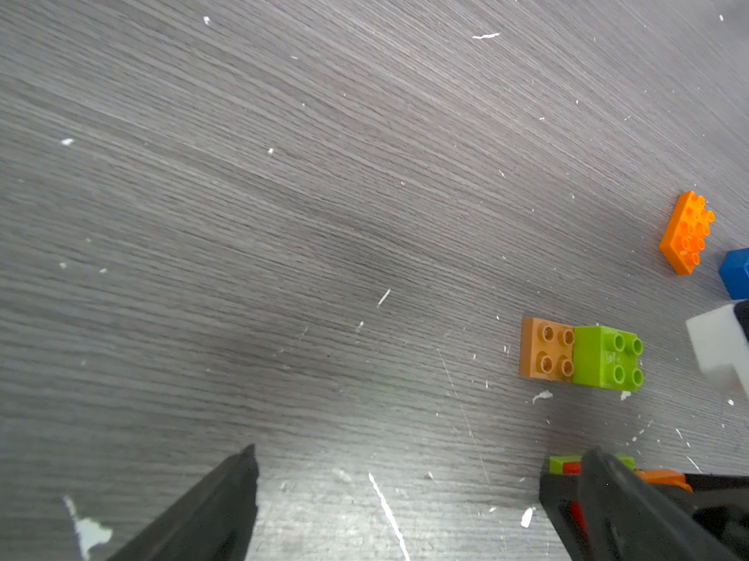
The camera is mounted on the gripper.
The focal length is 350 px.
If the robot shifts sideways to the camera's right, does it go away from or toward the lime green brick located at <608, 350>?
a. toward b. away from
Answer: a
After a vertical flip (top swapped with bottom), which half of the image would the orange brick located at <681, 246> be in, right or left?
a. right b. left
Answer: a
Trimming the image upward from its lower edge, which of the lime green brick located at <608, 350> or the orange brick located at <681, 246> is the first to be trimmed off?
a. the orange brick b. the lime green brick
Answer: b
